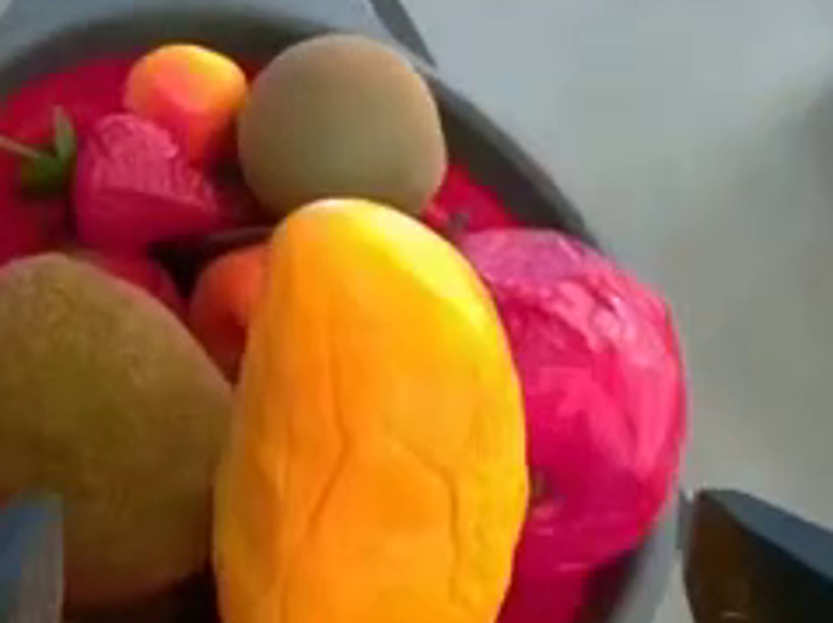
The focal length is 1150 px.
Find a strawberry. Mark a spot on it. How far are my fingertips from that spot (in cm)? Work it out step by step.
Where the fingertips would meet: pixel (405, 556), depth ~ 10.9 cm
Strawberry: pixel (148, 197), depth ~ 26.5 cm
Forward = object depth - fingertip depth = 26.5 - 10.9 = 15.6 cm
Right of the fingertips ~ -4.4 cm
Down from the fingertips ~ -5.6 cm
Total distance = sqrt(forward**2 + right**2 + down**2) = sqrt(15.6**2 + (-4.4)**2 + (-5.6)**2) = 17.1 cm
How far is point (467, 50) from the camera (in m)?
2.024
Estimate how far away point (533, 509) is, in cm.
23.3
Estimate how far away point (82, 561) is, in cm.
21.7
